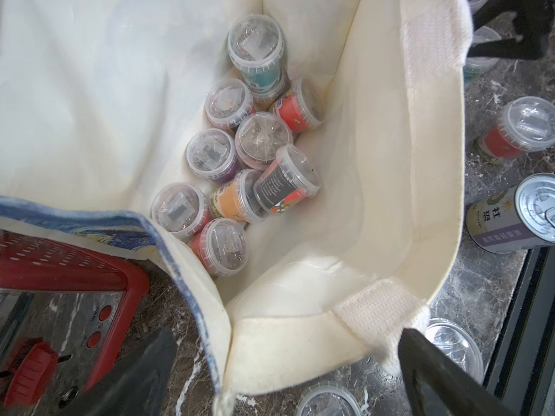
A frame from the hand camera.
1. Suppose a robot must pull the metal can located at column 529, row 212, not push it, so it ends up further off-centre in the image. Which side of the metal can located at column 529, row 212 should the gripper hold, right or left?
right
2. If the image were rotated by 180 degrees, would the metal can located at column 529, row 212 lie to the left or right of the red toaster located at column 39, row 288?
left
3. Sorting the image centre and the red toaster located at column 39, row 288 by x ascending, which comes first, the centre or the object?
the object
